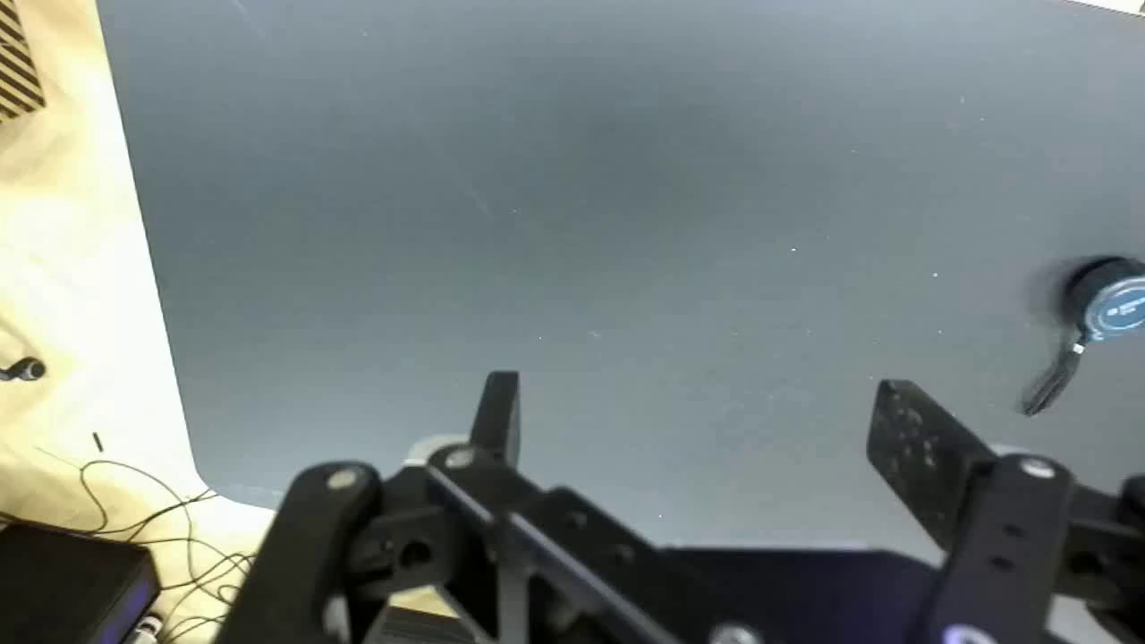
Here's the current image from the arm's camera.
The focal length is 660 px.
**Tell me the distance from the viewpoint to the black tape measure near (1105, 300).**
From the viewpoint of this photo, the black tape measure near (1105, 300) is 21.2 inches away.

